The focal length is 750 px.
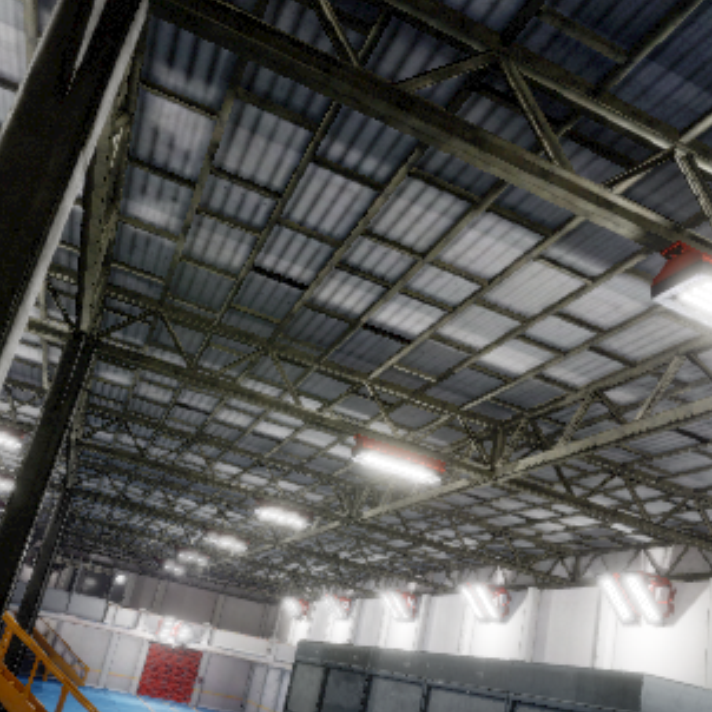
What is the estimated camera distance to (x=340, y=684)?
39.7 feet

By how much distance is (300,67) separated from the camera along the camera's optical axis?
565cm

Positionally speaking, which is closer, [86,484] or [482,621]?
[482,621]

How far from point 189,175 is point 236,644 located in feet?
130

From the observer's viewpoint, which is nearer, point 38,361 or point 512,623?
point 38,361

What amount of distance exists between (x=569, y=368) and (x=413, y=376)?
2795mm

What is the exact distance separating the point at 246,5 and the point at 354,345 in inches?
258

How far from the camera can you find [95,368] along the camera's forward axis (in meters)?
16.7

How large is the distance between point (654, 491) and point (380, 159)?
37.5 feet

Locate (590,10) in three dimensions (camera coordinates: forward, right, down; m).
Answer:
(6.09, 1.82, -2.64)

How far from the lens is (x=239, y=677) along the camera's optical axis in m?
53.7

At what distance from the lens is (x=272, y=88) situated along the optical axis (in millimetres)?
7647

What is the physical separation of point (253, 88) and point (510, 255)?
11.7 feet

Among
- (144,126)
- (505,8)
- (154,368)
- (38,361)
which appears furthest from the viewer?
(38,361)

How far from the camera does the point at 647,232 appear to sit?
644 centimetres

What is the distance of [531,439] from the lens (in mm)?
14467

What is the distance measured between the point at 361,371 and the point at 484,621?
16.4 metres

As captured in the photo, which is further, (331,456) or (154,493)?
(154,493)

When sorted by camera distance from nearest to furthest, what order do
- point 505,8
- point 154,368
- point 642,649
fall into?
1. point 505,8
2. point 154,368
3. point 642,649

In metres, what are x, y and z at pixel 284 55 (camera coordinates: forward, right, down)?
(5.60, -0.50, -2.09)

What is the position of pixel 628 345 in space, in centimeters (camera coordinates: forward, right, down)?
(1066, 387, -11)

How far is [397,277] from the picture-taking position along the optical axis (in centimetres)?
1035

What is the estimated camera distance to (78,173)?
4.78 meters
